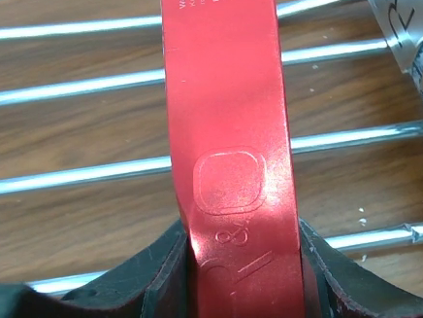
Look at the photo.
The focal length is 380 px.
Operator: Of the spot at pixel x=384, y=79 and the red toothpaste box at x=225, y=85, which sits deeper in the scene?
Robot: the spot at pixel x=384, y=79
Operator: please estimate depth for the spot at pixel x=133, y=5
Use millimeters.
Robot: about 295 mm
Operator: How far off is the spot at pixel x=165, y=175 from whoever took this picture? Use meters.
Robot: about 0.230 m
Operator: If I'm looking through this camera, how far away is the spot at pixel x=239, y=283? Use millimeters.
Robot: about 112 mm
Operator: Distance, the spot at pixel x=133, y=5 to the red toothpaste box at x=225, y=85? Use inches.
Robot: about 7.8 in
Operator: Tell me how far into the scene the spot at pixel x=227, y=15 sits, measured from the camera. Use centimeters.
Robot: about 13.4 cm
